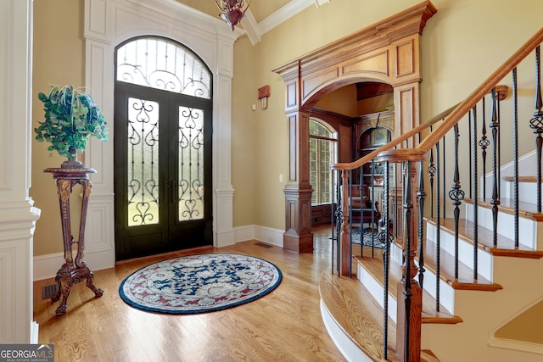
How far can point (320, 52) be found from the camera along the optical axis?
3871 millimetres

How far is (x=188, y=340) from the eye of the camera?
6.30 ft

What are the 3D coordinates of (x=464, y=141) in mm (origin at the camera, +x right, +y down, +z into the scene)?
(1925, -398, 2721)

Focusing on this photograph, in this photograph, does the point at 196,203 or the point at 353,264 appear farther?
the point at 196,203

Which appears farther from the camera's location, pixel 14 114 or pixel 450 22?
pixel 450 22

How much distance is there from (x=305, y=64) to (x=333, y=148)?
316cm

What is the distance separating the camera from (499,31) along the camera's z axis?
2527 mm

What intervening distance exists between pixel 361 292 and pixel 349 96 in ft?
19.1

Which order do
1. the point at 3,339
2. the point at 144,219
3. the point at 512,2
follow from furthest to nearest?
1. the point at 144,219
2. the point at 512,2
3. the point at 3,339

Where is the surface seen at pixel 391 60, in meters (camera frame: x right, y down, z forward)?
(1.40, -1.41, 3.19)

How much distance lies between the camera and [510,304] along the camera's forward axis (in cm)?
158

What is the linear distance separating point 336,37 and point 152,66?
2670 millimetres

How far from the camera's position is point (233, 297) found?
8.36 feet

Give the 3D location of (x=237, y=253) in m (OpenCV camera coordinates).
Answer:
(-0.52, 1.09, 4.11)

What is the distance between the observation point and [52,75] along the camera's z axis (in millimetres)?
3150

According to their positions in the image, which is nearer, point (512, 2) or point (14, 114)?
point (14, 114)

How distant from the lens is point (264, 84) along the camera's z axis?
4.87 m

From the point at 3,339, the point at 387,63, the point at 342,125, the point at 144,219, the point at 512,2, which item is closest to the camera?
the point at 3,339

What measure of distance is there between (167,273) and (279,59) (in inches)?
146

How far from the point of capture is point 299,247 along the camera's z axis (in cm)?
410

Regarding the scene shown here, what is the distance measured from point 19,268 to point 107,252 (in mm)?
2144

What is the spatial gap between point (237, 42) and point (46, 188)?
3671 mm

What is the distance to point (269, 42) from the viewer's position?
4.81 m
